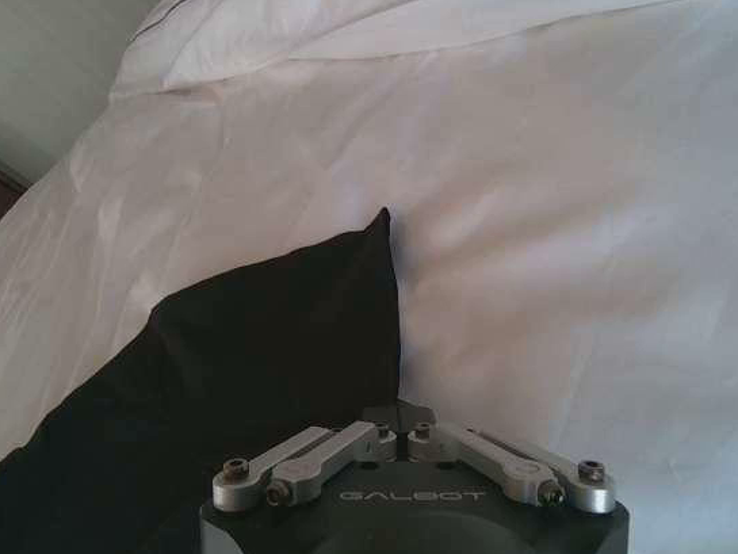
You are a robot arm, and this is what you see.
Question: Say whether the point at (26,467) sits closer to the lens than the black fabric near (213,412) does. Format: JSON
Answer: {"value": false}

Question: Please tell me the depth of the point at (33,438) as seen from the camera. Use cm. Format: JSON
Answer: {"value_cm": 40}

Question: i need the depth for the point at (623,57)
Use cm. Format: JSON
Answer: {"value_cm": 27}

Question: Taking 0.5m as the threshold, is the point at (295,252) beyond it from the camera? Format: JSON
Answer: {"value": false}

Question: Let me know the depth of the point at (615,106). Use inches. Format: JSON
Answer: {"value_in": 10}

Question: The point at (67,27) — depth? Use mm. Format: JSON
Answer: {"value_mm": 2962}

